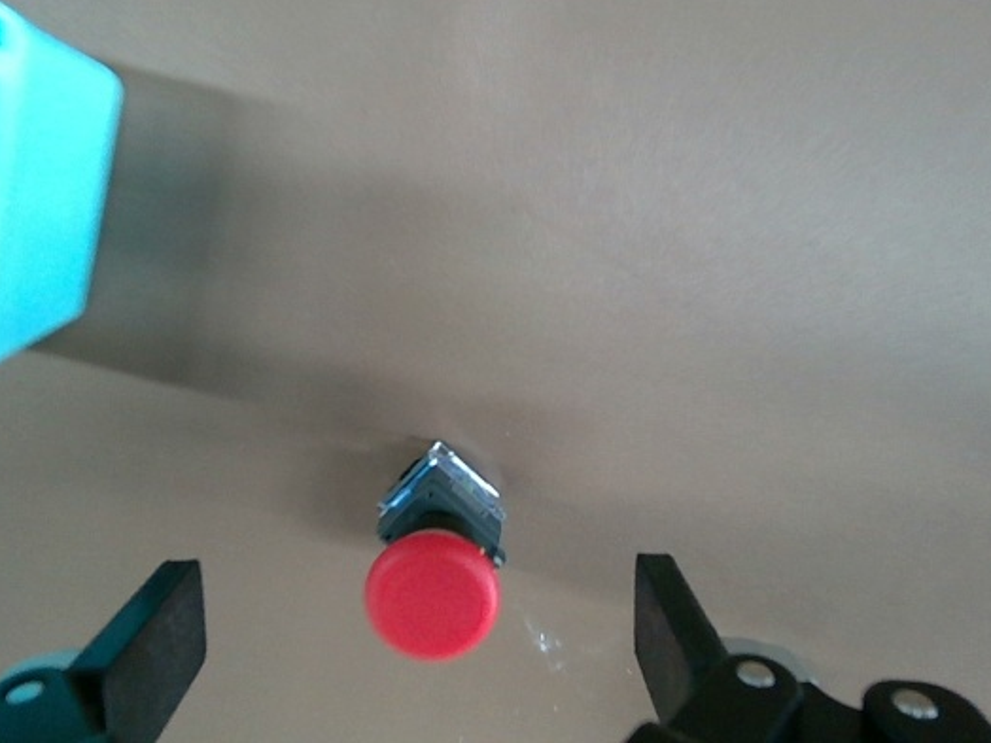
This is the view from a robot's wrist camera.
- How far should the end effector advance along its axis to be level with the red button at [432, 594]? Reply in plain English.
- In the gripper's forward direction, the gap from the tips to the red button at [432, 594] measures 4.0 centimeters.
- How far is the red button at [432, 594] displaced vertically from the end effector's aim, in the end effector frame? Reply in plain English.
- From the hand camera's perspective, the red button at [432, 594] is offset from the gripper centerline by 2.5 centimeters down.
